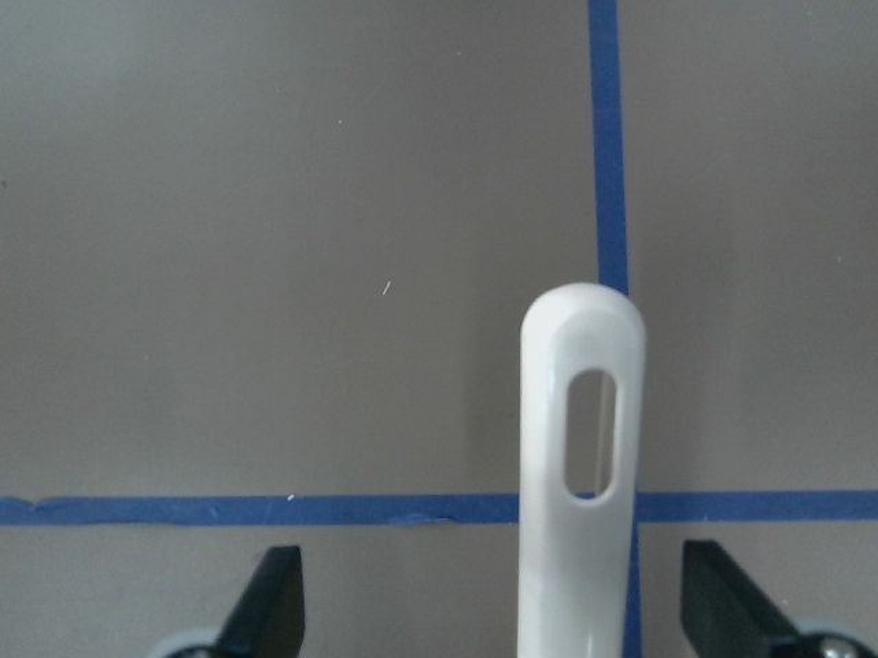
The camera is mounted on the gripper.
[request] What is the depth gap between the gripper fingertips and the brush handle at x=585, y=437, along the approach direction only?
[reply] 52 mm
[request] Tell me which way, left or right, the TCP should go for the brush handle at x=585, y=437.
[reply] right
